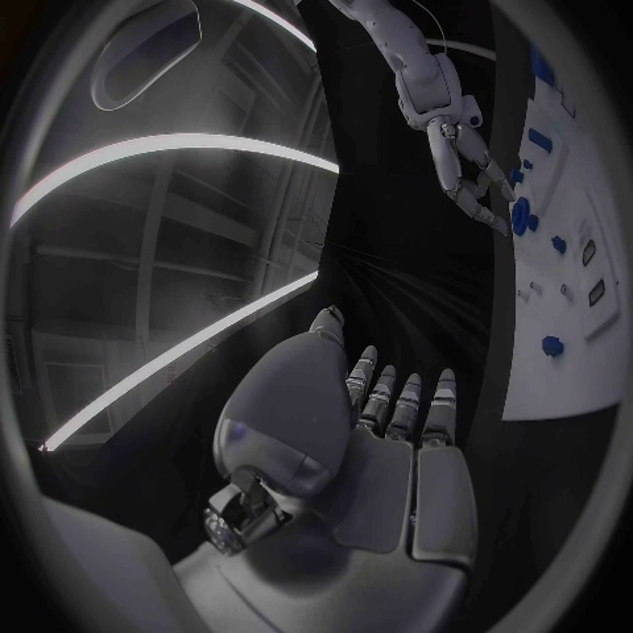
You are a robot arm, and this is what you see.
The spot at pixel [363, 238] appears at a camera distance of 1.32 meters.
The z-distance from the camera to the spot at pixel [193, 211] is 1.53 meters.
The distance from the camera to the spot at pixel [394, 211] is 1.15 meters.
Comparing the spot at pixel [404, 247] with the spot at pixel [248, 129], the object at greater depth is the spot at pixel [248, 129].
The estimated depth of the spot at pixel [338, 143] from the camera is 1.27 meters.
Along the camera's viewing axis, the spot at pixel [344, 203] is 1.45 meters out.
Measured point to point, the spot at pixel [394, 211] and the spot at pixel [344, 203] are 0.48 meters apart.
